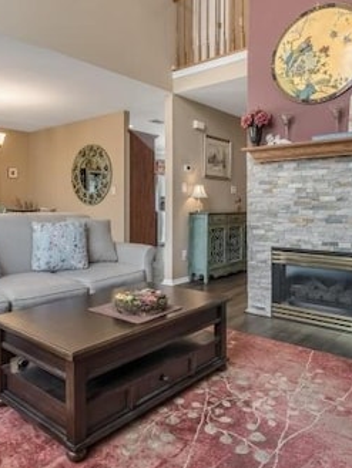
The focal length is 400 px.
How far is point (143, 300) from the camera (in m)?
2.084
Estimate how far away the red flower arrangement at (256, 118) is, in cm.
370.7
